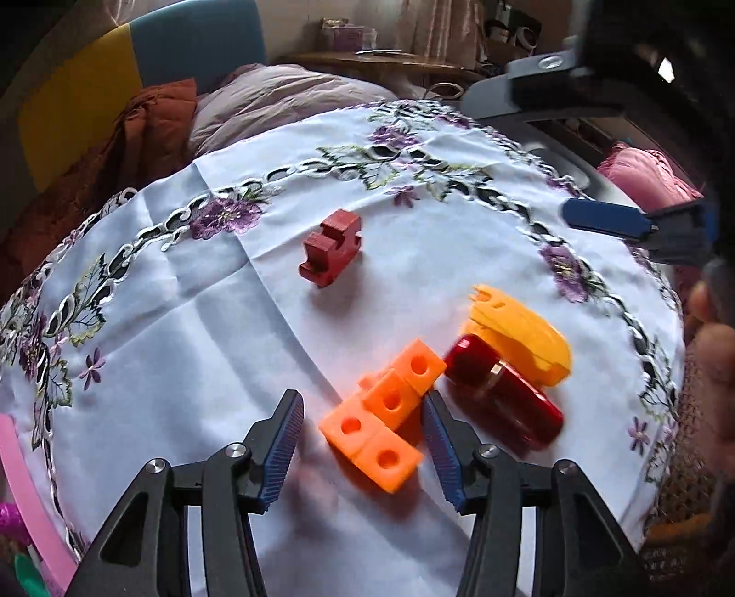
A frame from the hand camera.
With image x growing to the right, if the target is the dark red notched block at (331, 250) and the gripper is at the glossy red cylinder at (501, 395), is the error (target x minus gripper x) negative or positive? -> Negative.
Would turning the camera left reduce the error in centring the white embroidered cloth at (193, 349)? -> Yes.
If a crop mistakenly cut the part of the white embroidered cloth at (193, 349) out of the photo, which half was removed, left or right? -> Left.
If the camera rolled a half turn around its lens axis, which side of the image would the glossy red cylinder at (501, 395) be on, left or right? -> Left.
